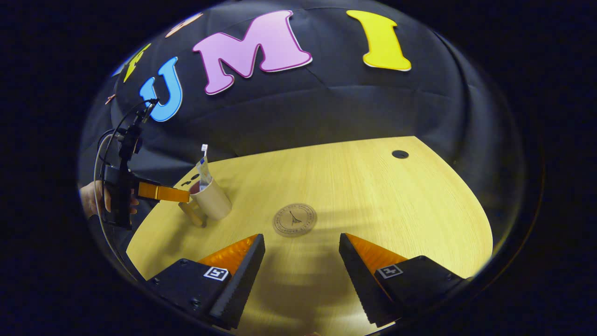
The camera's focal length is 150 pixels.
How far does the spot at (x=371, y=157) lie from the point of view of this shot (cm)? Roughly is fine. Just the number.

40

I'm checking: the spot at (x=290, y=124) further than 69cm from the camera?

nope

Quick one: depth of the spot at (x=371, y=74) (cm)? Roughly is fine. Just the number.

32

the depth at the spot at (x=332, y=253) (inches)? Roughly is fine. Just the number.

8

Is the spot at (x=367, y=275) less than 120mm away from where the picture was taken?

yep

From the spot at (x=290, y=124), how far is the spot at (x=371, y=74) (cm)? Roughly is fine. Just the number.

33

